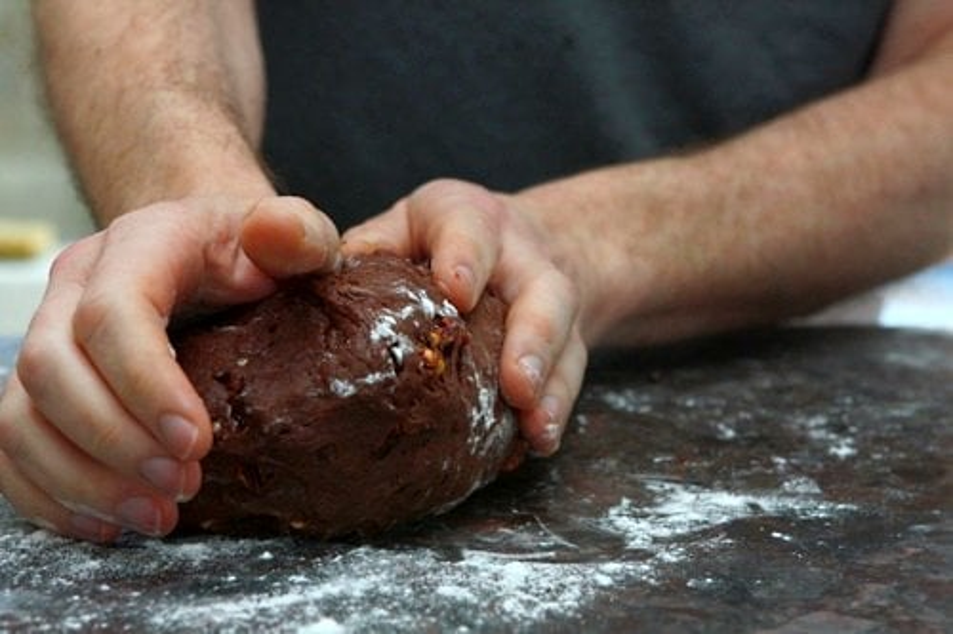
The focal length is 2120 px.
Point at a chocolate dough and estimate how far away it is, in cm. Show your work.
Location: (347, 404)
Edge pixels: (218, 435), (496, 366)
Size in pixels = √((496 - 218)² + (435 - 366)²) = 286 px
Real size ≈ 14.5 cm
Depth = focal length × real size / size in pixels = 2120 × 14.5 / 286 = 107.5 cm
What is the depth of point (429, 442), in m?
1.081
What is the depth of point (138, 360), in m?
1.000
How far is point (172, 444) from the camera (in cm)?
101.1
